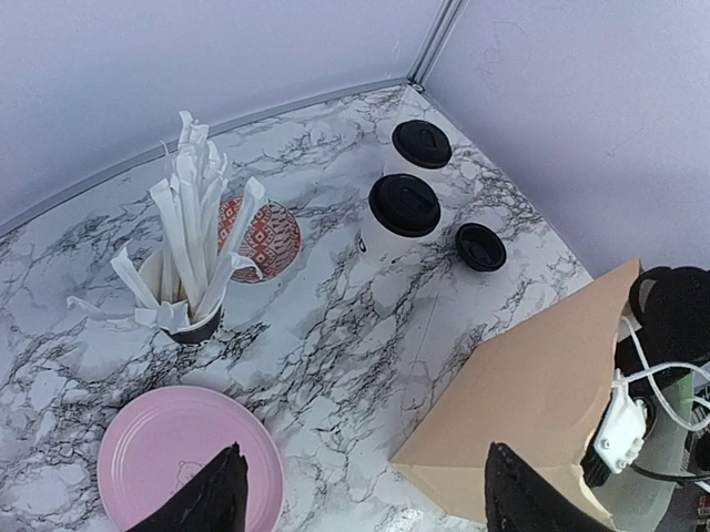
the paper bag located at <530, 390> or the black lid located at <419, 141> nearer to camera
Answer in a sentence.
The paper bag is in front.
Find the true width of the black lid located at <419, 141>. Tell me briefly.
8.6 cm, roughly.
If you stretched a string from the paper bag located at <530, 390> straight to the black lid located at <419, 141>, how long would it be? Tell me briefly.
Looks like 35.3 cm.
